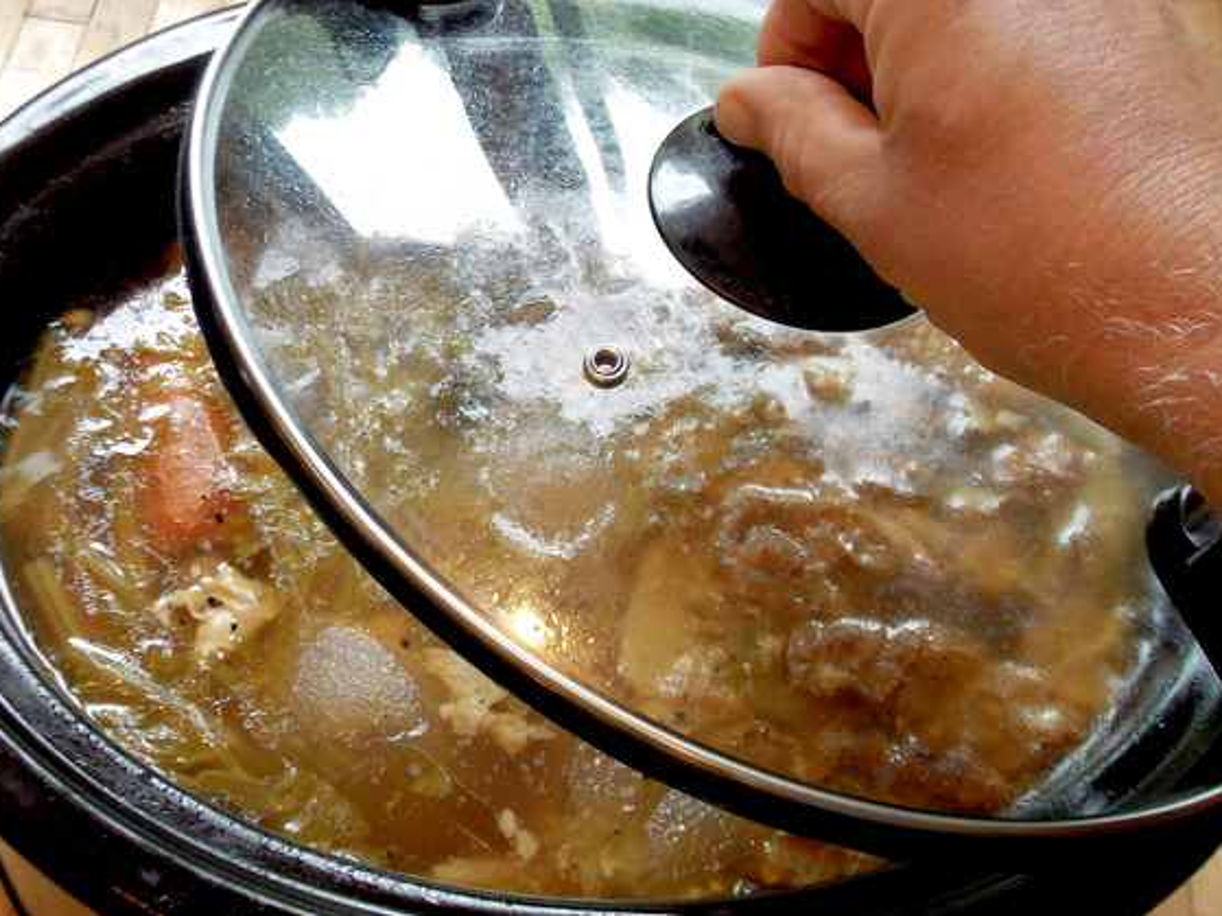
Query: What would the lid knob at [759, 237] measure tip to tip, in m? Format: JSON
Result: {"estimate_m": 0.064}
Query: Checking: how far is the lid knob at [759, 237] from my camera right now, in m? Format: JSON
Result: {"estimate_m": 0.345}
